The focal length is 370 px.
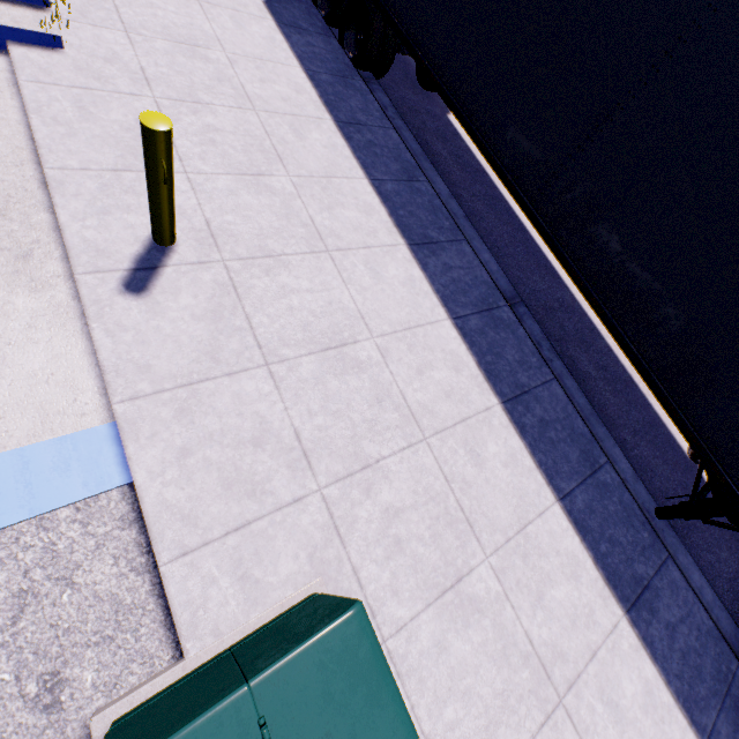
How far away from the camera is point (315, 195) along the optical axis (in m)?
4.86

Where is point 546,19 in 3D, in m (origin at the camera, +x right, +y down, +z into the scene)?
(2.01, -3.98, 4.20)

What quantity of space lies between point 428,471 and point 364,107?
6.17 m

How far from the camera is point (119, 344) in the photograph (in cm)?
306

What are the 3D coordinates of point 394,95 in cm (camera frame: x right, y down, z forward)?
(51, -565, 761)

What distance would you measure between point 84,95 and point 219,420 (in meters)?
4.03

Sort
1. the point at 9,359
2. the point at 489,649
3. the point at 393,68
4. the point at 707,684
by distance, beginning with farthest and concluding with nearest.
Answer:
the point at 393,68 > the point at 707,684 > the point at 489,649 > the point at 9,359

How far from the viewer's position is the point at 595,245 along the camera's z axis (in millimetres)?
4371

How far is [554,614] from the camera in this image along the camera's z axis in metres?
3.57

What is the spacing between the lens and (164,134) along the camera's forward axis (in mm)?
2723

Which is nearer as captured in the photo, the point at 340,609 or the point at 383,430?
the point at 340,609

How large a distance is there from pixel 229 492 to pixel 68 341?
1807 mm

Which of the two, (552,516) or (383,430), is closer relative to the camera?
(383,430)

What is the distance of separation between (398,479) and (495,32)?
5602 mm

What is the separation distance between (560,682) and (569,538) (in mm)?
1302

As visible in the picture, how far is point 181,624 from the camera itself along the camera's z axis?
245 cm

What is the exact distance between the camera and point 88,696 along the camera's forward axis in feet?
7.34

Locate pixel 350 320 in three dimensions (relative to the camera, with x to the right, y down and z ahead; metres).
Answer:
(-0.21, -0.55, 4.16)

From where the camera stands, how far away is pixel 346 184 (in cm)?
523

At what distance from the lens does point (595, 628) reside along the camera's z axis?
3.68 m

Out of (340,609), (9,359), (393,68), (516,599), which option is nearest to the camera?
(340,609)

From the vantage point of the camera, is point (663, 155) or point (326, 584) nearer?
point (326, 584)

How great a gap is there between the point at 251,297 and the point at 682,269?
4423 mm
